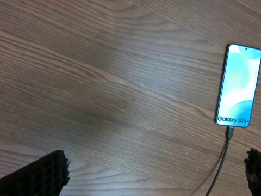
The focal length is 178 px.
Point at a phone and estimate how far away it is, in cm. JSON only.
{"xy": [239, 86], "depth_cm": 34.2}
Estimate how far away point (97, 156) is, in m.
0.312
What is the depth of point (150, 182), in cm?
33.7
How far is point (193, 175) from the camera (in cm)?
35.3
